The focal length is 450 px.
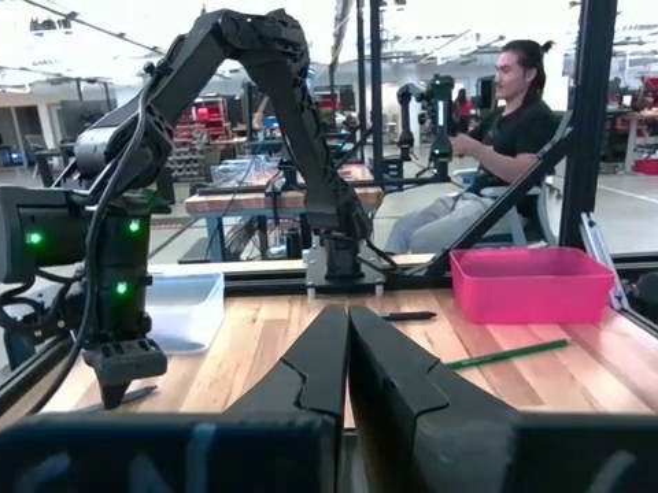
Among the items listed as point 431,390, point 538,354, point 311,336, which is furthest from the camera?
point 538,354

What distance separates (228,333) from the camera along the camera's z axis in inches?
23.75

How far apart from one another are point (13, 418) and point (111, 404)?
0.345 ft

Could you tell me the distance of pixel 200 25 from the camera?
17.55 inches

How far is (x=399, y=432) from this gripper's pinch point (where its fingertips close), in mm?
46

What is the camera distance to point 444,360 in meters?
0.514

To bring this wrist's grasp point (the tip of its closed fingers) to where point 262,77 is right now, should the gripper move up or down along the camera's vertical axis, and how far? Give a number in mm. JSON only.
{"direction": "up", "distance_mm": 221}

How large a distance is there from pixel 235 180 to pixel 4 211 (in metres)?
1.666

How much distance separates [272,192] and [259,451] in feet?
5.691

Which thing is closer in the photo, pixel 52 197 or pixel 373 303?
pixel 52 197

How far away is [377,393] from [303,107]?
53.5 cm

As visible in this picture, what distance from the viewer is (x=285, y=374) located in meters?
0.069

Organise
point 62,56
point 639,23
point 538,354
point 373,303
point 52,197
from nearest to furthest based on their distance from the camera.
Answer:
point 52,197 → point 538,354 → point 373,303 → point 62,56 → point 639,23

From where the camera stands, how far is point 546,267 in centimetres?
68.1

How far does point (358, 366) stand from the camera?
85 mm

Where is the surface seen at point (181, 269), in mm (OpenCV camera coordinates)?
(-289, 44, 859)

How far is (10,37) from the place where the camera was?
368.6cm

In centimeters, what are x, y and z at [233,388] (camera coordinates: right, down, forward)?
(-10.4, 15.4, 47.8)

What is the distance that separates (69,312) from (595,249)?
68.6cm

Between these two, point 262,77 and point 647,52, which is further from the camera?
point 647,52

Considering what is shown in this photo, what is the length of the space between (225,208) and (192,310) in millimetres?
1229

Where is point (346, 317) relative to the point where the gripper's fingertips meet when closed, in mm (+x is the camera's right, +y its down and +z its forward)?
(-2, -5, -13)

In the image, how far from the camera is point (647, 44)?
13.873 feet

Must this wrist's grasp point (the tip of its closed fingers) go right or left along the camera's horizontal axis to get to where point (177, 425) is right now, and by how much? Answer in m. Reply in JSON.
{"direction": "left", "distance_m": 0.018}

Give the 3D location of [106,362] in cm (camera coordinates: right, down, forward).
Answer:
(-19.3, 10.0, 37.4)

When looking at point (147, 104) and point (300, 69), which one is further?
point (300, 69)

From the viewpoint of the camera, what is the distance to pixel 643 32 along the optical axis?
4.205 metres
